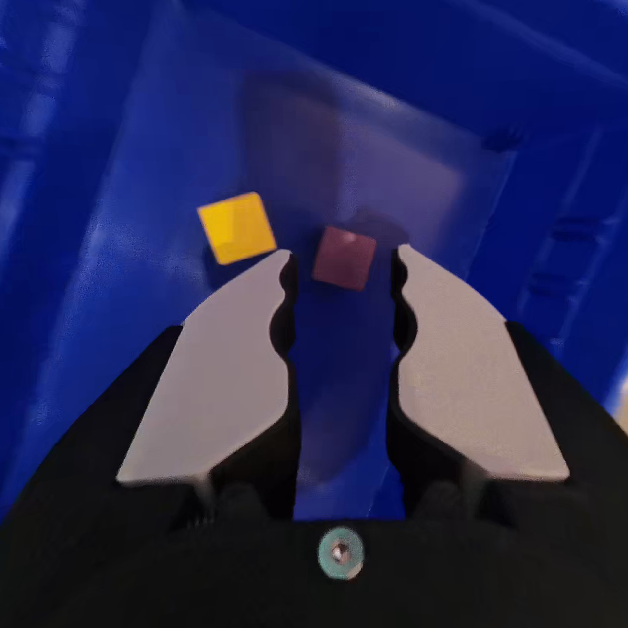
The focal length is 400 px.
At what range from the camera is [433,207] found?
0.647 feet

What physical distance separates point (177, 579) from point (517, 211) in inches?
7.49

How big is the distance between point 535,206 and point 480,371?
0.411ft

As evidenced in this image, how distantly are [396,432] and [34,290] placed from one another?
6.54 inches

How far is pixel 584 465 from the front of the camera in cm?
6.3

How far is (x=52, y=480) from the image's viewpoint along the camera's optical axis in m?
0.07

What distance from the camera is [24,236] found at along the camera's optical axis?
0.15m

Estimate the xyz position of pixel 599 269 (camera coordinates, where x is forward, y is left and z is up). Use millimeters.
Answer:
(130, -100, 16)

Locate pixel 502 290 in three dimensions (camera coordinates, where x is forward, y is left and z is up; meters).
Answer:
(0.176, -0.088, 0.011)

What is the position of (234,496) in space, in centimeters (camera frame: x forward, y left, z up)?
(6.4, 1.1, -2.7)

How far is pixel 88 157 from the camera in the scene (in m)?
0.17

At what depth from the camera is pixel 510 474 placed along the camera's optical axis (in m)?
0.06

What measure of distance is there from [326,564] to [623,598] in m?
0.04

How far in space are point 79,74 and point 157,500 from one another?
0.15 m

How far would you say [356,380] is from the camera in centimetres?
21.8

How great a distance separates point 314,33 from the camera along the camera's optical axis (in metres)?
0.16

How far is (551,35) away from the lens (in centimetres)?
10.9
